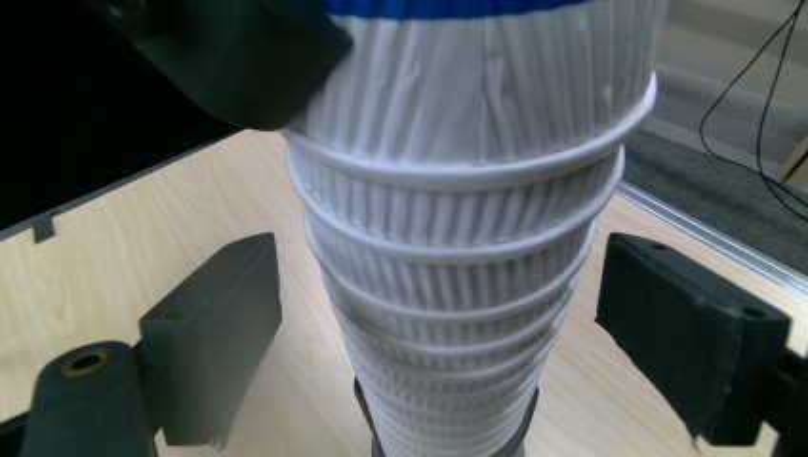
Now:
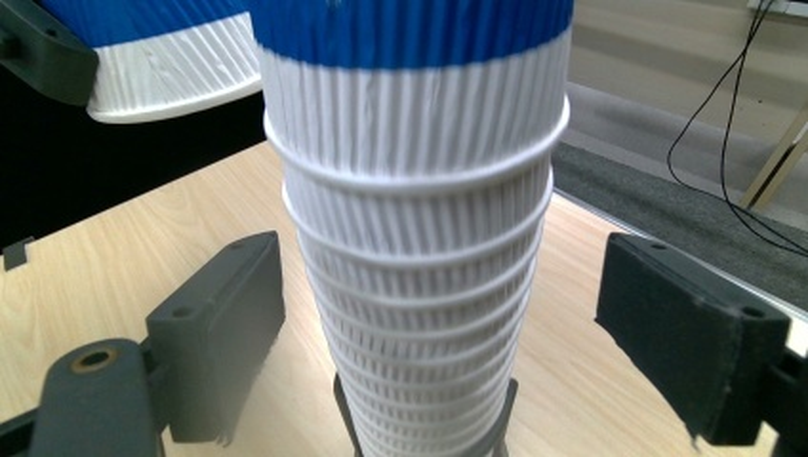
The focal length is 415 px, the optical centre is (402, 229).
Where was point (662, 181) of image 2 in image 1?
[692, 152]
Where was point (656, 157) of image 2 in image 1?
[687, 125]
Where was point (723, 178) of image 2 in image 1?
[759, 148]
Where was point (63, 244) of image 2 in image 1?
[88, 218]
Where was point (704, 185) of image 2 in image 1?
[737, 156]
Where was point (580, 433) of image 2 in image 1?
[595, 424]
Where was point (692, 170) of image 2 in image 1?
[725, 140]
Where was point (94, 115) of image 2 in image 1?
moved
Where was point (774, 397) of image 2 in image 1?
on the gripper
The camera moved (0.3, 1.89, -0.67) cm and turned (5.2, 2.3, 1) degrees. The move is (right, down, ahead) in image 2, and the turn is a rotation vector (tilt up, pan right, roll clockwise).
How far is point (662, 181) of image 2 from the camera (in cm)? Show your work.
Match in image 1: (692, 152)
Lens distortion: small
With the camera's turn undone = (692, 152) rotated by (-5.2, -2.3, -1) degrees = (663, 187)
Shift in y = 187 - 181 = 6 px, too small to triangulate
Depth by eye ≈ 152.7 cm
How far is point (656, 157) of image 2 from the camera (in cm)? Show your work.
Match in image 1: (687, 125)
Lens distortion: small
With the camera's turn undone = (687, 125) rotated by (-5.2, -2.3, -1) degrees = (657, 162)
Shift in y = 162 - 157 = 5 px, too small to triangulate
Depth by eye ≈ 159.5 cm
